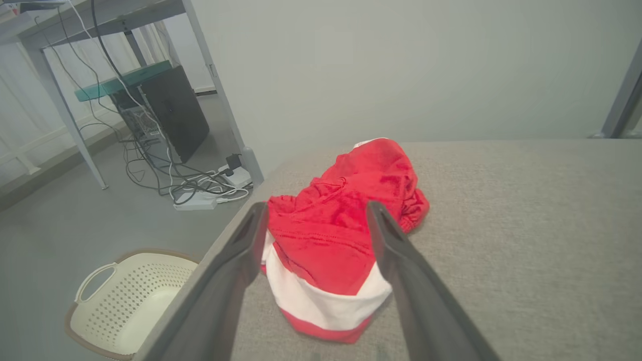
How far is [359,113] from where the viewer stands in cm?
67.3

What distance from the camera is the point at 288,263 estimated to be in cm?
22.4

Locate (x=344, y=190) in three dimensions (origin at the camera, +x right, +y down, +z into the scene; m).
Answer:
(0.025, -0.002, 0.256)

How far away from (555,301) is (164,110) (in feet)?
5.460

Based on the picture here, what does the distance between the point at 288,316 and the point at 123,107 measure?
5.029 ft

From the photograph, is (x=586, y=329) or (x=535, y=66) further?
(x=535, y=66)

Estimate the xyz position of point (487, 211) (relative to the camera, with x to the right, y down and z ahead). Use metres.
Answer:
(0.169, 0.020, 0.247)

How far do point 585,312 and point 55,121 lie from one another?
8.959ft

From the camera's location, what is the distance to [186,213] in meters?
1.072

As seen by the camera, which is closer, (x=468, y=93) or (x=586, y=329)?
(x=586, y=329)

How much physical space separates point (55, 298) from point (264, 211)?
1227mm

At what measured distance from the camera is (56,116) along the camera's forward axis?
1.750 metres

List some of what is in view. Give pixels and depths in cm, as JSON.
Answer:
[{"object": "power strip", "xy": [201, 196], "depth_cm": 110.0}, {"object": "basket", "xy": [125, 300], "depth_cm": 65.8}, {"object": "garment", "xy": [341, 236], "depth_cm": 22.3}]

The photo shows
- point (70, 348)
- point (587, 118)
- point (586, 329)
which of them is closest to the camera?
point (586, 329)

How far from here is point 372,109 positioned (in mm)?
657

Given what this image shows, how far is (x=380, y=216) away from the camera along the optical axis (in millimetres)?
94

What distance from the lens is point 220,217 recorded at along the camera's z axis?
1000 millimetres

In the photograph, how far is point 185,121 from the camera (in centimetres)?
159.5
